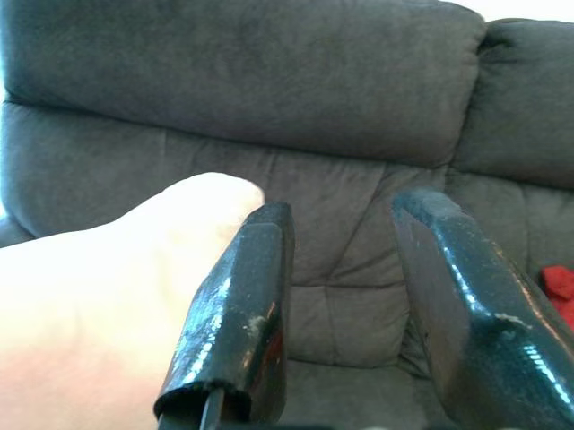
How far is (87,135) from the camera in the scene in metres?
0.47

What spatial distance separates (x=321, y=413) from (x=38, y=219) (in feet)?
1.49

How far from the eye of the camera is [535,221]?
496 millimetres

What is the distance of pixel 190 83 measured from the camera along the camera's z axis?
440 mm

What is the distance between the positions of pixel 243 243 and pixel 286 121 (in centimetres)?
40.5

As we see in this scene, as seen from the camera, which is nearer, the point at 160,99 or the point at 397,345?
the point at 160,99

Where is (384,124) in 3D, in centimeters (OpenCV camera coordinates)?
(12.8, -10.5, 46.0)

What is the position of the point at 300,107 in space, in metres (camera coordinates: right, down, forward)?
(0.019, -0.122, 0.448)

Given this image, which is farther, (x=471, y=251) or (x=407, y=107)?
(x=407, y=107)

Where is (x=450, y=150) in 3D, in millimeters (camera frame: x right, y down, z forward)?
(231, -77, 495)

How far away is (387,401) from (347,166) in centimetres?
33.3

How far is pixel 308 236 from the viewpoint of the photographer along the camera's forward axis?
1.609 feet

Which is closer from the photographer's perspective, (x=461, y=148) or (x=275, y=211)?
(x=275, y=211)

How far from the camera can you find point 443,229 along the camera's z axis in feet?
0.22

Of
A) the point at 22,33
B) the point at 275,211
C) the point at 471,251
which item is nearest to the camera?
the point at 471,251

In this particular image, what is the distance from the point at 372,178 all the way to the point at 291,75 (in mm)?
177

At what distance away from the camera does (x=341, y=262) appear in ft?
1.65

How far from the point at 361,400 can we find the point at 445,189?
0.32 metres

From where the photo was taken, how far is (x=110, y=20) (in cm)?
42.7

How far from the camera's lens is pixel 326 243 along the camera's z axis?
0.49 m

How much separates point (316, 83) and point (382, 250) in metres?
0.24

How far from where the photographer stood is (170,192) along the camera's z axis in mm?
264

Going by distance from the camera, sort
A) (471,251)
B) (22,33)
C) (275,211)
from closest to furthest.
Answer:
(471,251) → (275,211) → (22,33)
